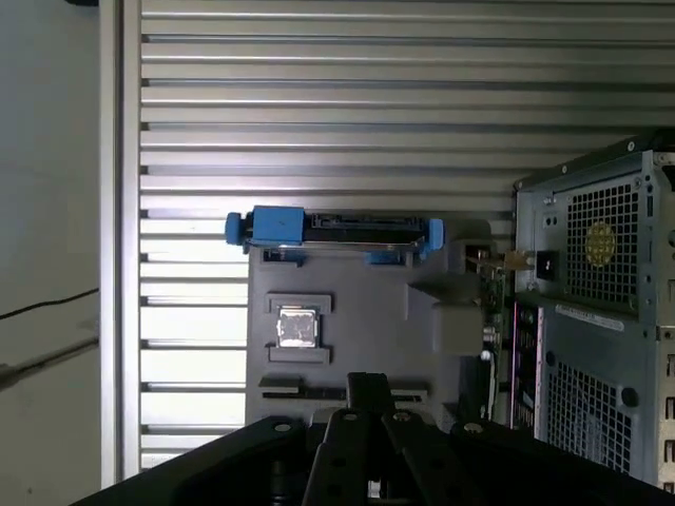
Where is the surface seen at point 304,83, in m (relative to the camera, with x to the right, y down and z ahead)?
(-0.031, -0.158, 0.377)

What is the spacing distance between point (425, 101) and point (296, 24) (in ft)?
0.446

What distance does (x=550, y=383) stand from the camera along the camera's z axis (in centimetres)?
31.1

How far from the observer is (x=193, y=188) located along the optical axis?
0.378 meters

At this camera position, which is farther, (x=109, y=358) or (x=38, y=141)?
(x=38, y=141)

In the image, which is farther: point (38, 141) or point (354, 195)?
point (38, 141)

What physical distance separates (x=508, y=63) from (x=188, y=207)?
32.0cm

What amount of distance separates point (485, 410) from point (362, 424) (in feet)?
0.756

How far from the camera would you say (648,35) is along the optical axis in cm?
37.8

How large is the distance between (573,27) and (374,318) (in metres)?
0.322

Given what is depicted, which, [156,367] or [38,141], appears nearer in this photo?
[156,367]

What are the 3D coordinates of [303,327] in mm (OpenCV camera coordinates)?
(-30, 60, 360)

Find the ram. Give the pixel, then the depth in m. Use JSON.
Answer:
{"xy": [369, 224], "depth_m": 0.223}

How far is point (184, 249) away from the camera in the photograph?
37.8 centimetres

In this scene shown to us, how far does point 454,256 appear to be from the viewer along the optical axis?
35.7 centimetres

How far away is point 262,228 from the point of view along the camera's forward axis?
0.219m

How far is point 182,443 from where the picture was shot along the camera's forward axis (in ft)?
1.248

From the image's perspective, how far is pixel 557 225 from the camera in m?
0.331
